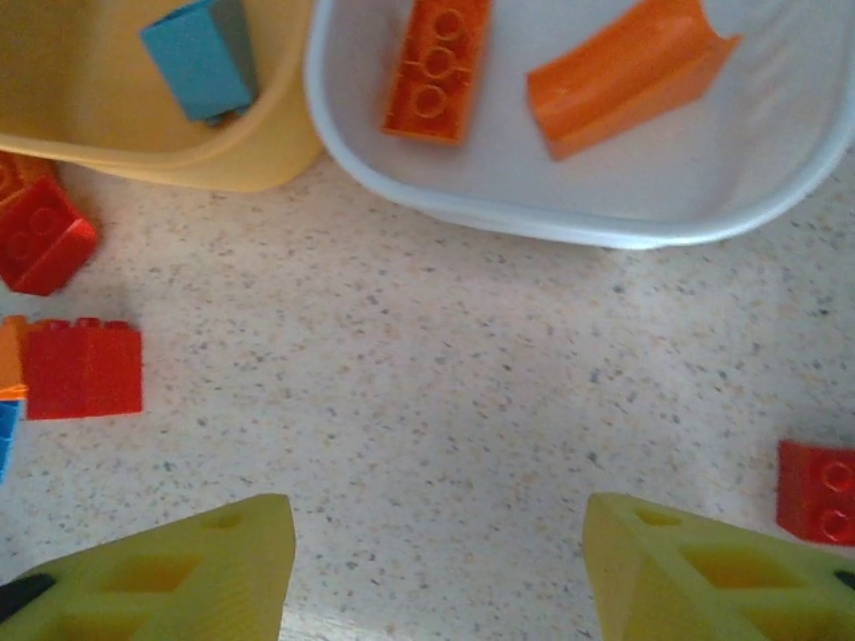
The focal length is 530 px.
[INFO] the red block @ (815, 474) left or right of hand: right
[INFO] the red block @ (815, 474) forward offset from the jaw tips along the tool axis: 0.066 meters
[INFO] distance, fingertips to the chunky red plastic lego brick @ (82, 366): 0.193 meters
